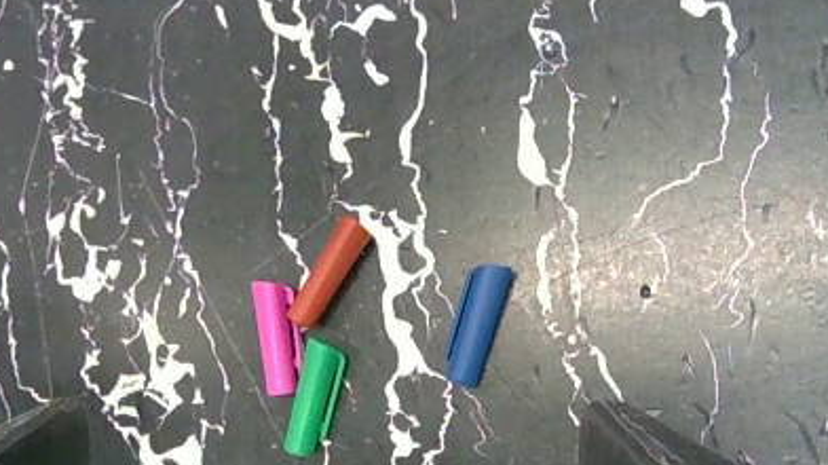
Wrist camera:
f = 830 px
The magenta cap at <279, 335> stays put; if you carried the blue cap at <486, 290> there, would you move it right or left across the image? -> left
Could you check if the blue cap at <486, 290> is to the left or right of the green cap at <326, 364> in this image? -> right
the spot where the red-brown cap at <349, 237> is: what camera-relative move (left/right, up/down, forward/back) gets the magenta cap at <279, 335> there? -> right by 2.5 cm; up by 3.4 cm; back by 1.1 cm
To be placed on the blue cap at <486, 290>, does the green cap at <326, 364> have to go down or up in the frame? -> up
